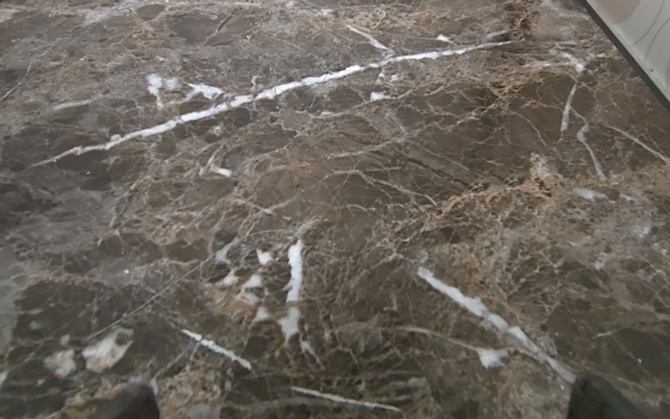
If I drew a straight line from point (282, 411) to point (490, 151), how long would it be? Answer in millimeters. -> 153
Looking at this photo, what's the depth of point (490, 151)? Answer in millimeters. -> 224
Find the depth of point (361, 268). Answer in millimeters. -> 189
